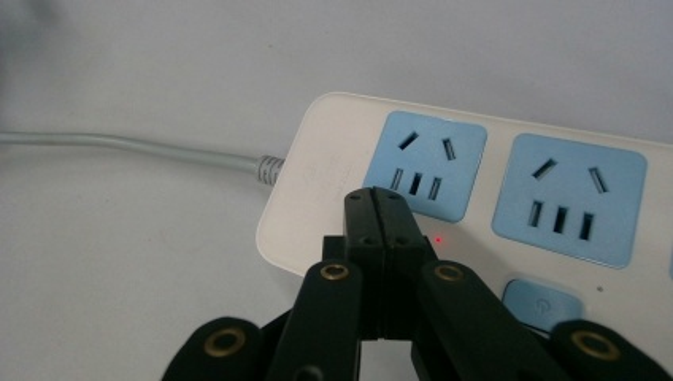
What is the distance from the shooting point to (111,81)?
0.740 ft

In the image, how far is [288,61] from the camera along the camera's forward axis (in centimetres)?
18.4

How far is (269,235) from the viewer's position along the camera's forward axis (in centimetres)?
12.1

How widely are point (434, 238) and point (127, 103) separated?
0.670ft

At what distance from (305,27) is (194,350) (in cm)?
17.7

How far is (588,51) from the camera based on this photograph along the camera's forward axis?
13.7 cm

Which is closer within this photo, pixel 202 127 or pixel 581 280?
pixel 581 280

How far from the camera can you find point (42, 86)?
24.9cm

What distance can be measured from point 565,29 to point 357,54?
9.0 cm

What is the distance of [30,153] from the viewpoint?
226 millimetres

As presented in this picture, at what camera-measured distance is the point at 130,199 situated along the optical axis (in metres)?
0.186

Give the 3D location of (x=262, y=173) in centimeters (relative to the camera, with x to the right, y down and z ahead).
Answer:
(-3.0, -0.7, 14.3)

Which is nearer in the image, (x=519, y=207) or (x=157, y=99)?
(x=519, y=207)

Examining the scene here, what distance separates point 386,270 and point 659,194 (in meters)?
0.079

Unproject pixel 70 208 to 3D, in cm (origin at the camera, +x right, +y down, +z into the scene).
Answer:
(-15.3, 1.1, 19.8)

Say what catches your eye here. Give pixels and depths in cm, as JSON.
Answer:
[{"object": "tiny red light", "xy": [438, 238], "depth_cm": 10.4}, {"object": "strip", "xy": [334, 167], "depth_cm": 12.2}]

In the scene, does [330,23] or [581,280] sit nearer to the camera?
[581,280]

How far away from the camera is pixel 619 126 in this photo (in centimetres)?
12.4
